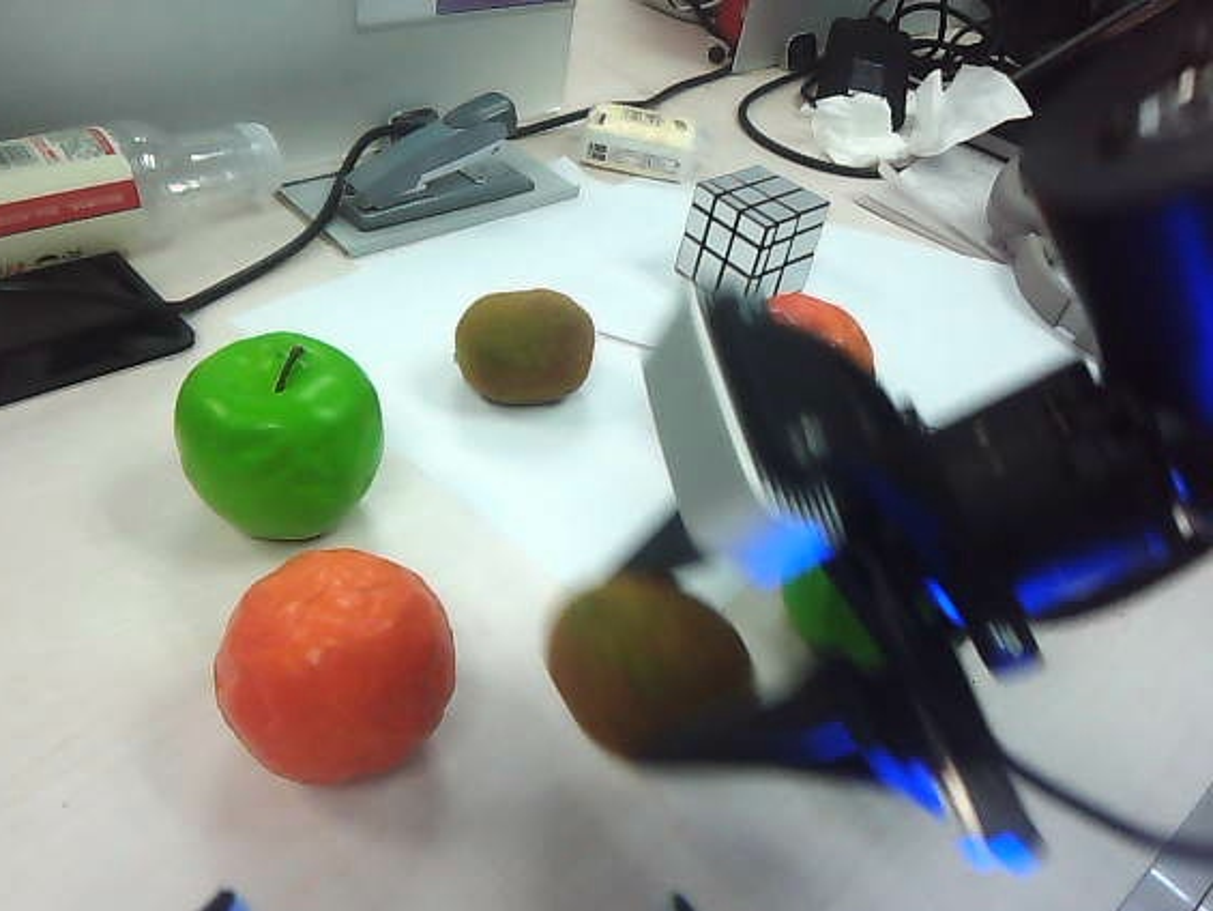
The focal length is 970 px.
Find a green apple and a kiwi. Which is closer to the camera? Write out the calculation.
Green apple: at (278, 435), depth ≈ 36.3 cm
Kiwi: at (527, 346), depth ≈ 46.4 cm
Compare the depths: 36.3 < 46.4
Answer: green apple
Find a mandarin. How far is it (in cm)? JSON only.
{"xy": [333, 667], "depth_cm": 28.8}
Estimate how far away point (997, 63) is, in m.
0.904
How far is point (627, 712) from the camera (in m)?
0.282
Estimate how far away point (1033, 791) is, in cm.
36.8
